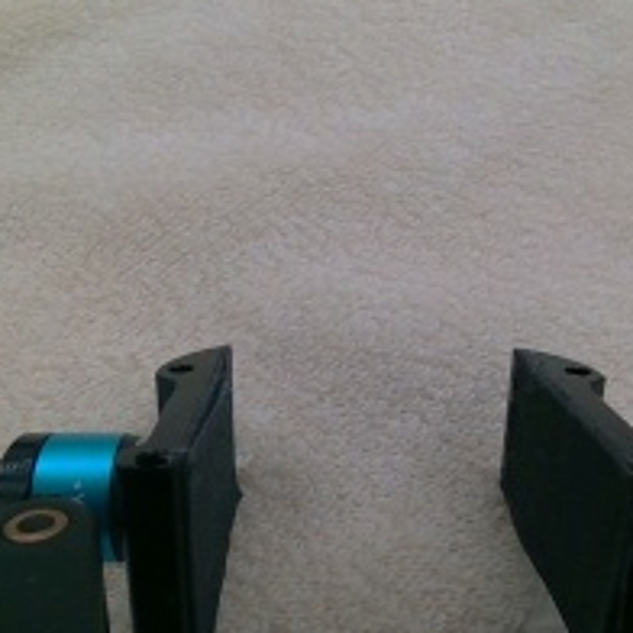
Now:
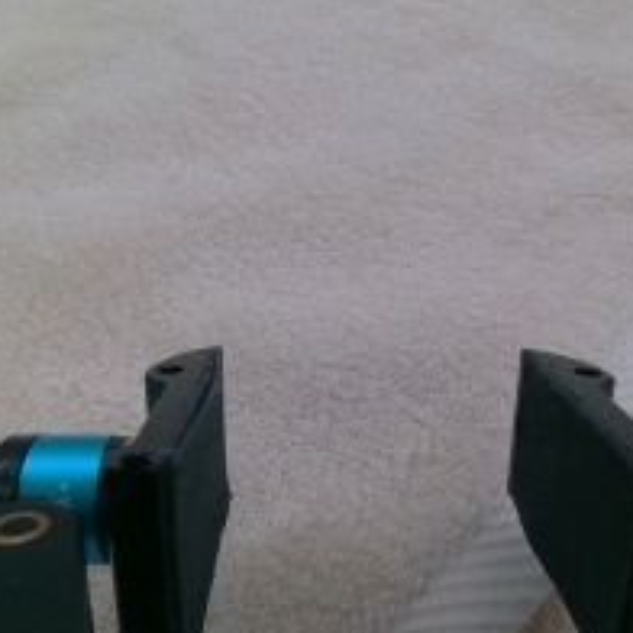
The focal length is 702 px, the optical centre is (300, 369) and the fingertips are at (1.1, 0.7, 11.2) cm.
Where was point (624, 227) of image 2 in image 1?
out of view
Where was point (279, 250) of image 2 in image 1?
[366, 224]
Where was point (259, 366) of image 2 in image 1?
[343, 354]
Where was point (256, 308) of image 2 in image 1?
[339, 287]
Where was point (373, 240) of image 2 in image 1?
[470, 222]
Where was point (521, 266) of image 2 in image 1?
out of view
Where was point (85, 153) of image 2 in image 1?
[149, 97]
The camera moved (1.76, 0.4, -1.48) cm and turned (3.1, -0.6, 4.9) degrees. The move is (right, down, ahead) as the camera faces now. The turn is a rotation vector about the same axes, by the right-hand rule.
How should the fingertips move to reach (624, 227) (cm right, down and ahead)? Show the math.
Match in image 1: out of view, so can't triangulate
Estimated depth ~ 15.7 cm
Right of the camera = (x - centre x) * depth / focal length = (624 - 300) * 15.7 / 702 = 7.2 cm
Down from the camera = (y - centre y) * depth / focal length = (227 - 369) * 15.7 / 702 = -3.2 cm
Offset = (right, down, depth) - fingertips = (7.2, -3.2, 15.7) - (1.1, 0.7, 11.2) = (6.1, -3.9, 4.5) cm
Would closing now pinch that exact spot? no
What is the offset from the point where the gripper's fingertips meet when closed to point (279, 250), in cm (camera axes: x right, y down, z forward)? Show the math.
Match in image 1: (366, 224)
Lens distortion: small
Without the rotation = (366, 224) rotated by (-3.1, 0.6, -4.9) degrees = (362, 258)
Shift in x = 362 - 279 = 83 px
Pixels from centre = 362 - 300 = 62 px
Depth = (focal length * move right - pixels from centre * move ahead) / shift = (702 * 1.76 - 62 * (-1.48)) / 83 = (1235.52 - (-91.76)) / 83 = 1327.28 / 83 = 16.0 cm
Right of the camera = (x - centre x) * depth / focal length = (279 - 300) * 16.0 / 702 = -0.5 cm
Down from the camera = (y - centre y) * depth / focal length = (250 - 369) * 16.0 / 702 = -2.7 cm
Offset = (right, down, depth) - fingertips = (-0.5, -2.7, 16.0) - (1.1, 0.7, 11.2) = (-1.6, -3.4, 4.8) cm
Would closing now pinch that exact spot? no
